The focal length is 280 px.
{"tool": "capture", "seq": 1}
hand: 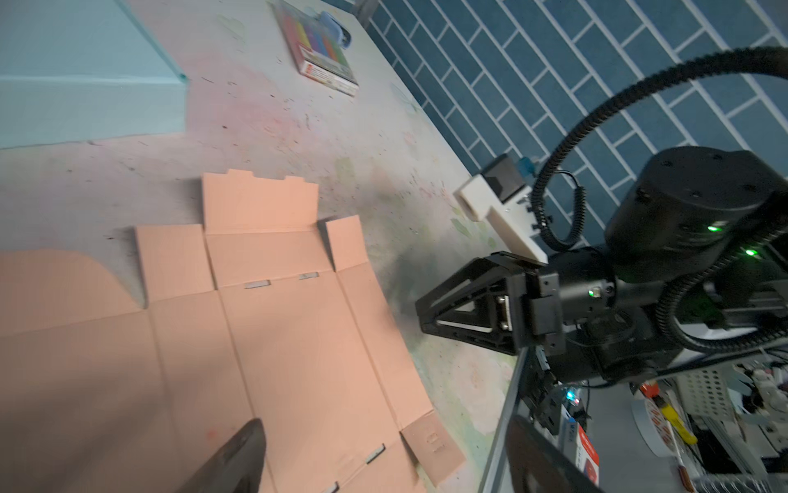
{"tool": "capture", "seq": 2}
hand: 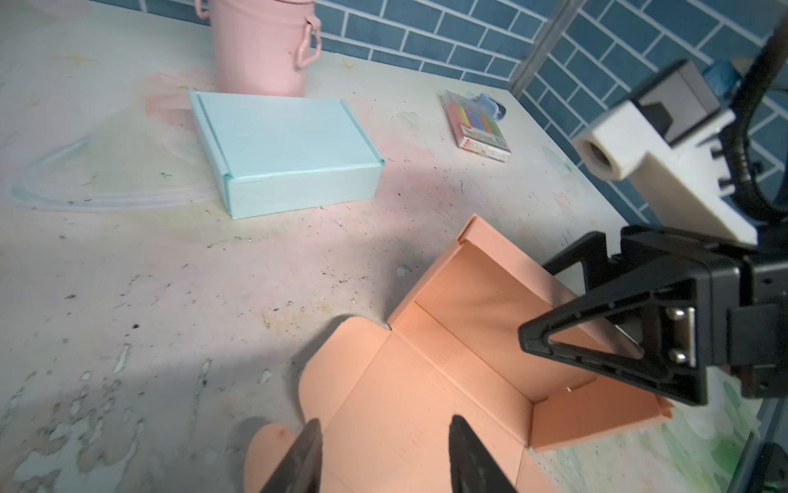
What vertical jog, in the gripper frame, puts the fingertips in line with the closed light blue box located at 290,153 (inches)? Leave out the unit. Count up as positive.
+2.5

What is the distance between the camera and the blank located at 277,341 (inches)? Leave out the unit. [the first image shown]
8.2

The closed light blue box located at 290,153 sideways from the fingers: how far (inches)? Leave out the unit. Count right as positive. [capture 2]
-3.2

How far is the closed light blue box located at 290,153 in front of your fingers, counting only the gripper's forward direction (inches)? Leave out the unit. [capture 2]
8.1

